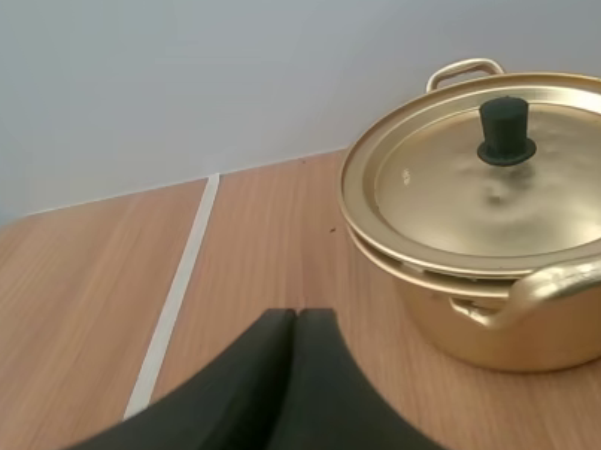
- Of the surface at (388, 26) and the surface at (561, 218), which sits deeper in the scene? Reply in plain English.
- Between the surface at (388, 26) and the surface at (561, 218), the object deeper in the scene is the surface at (388, 26).
- Does the surface at (154, 179) appear closer to the camera than the surface at (73, 9) in this picture? Reply YES or NO.
- NO
- Give the depth of the surface at (445, 443) relative to the camera. Reply in plain English.
- The camera is separated from the surface at (445, 443) by 0.245m.
- Quick one: depth of the surface at (137, 264)? Reply in plain English.
- The surface at (137, 264) is at a depth of 0.435m.
- Has the surface at (166, 441) got more than 0.05m of space between it and the camera? Reply YES or NO.
- YES
